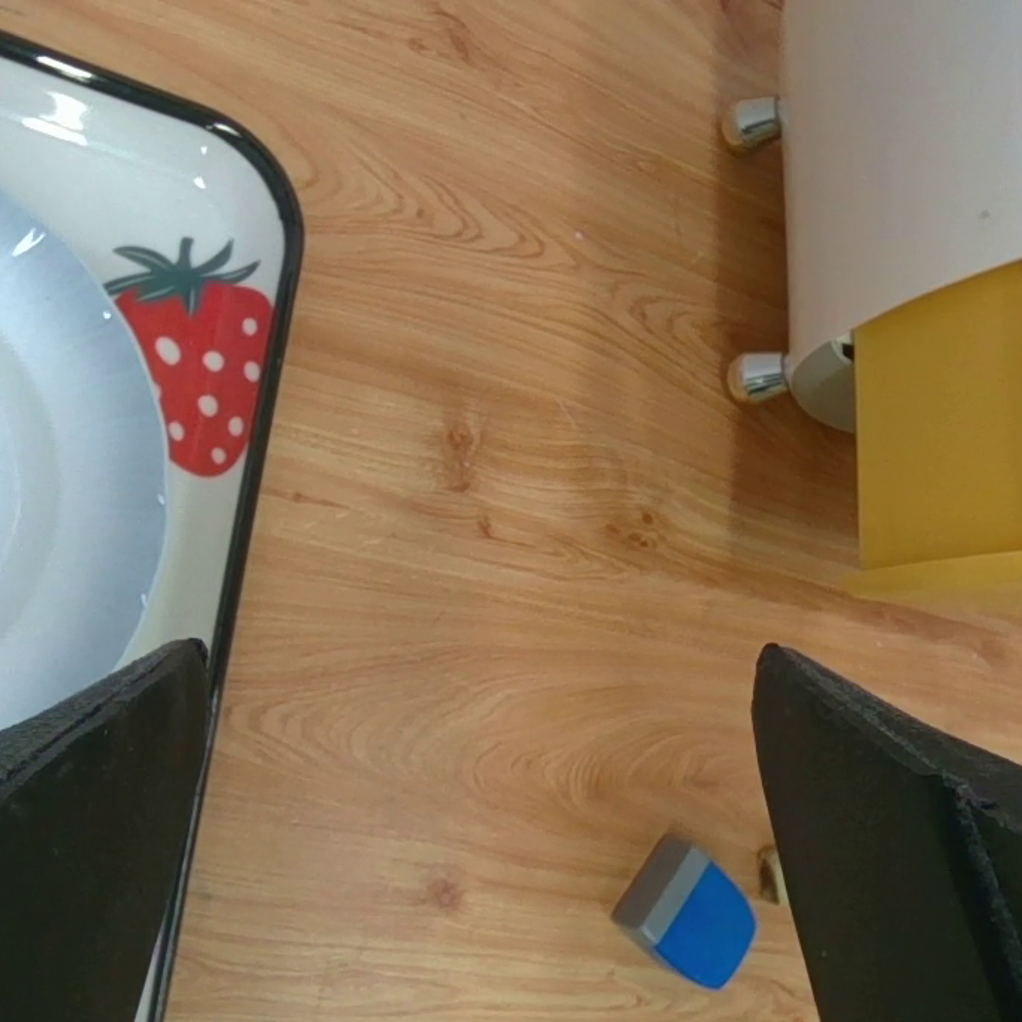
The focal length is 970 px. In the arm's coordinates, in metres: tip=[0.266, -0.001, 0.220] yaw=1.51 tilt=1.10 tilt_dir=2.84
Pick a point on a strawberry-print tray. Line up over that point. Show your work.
Strawberry-print tray: pixel (121, 162)
Going straight down, the gripper lands at: (225, 694)
Gap right in the picture ≈ -0.049 m
Gap up in the picture ≈ 0.183 m
Picture right, in the arm's axes = (cos(yaw), sin(yaw)) = (cos(1.51), sin(1.51)) = (0.061, 0.998)
Picture up, in the arm's axes = (-sin(yaw), cos(yaw)) = (-0.998, 0.061)
Move = gap right × picture right + gap up × picture up = -0.049 × (0.061, 0.998) + 0.183 × (-0.998, 0.061) = (-0.186, -0.038) m
Target = tip + move = (0.266, -0.001) + (-0.186, -0.038) = (0.080, -0.039) m
Distance to move = √((-0.186)² + (-0.038)²) = 0.190 m
Lined up already (within 0.02 m)? 0.190 ≥ 0.02, so no
